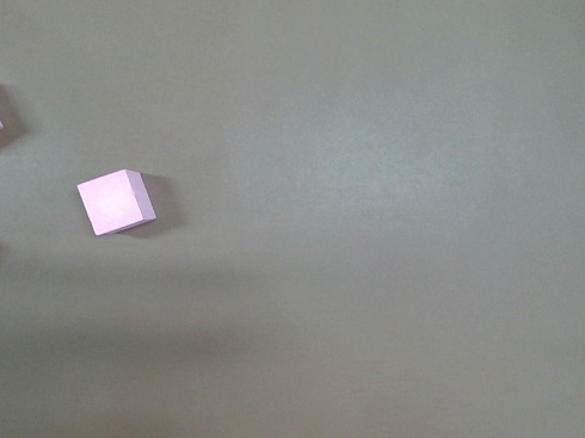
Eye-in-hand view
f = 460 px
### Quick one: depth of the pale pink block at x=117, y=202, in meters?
0.531 m.

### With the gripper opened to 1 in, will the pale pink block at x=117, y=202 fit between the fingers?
No.

